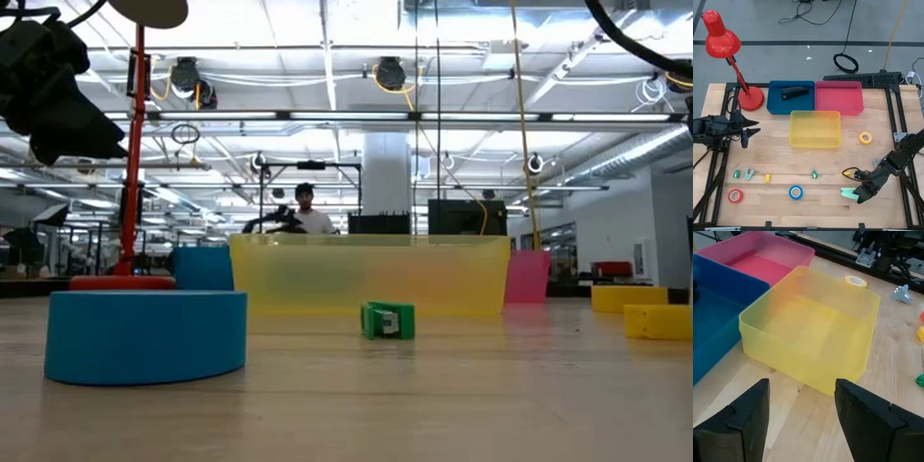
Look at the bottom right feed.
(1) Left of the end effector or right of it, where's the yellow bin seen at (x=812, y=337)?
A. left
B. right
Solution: B
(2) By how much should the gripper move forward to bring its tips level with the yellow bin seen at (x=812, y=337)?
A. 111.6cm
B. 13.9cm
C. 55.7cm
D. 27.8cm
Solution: D
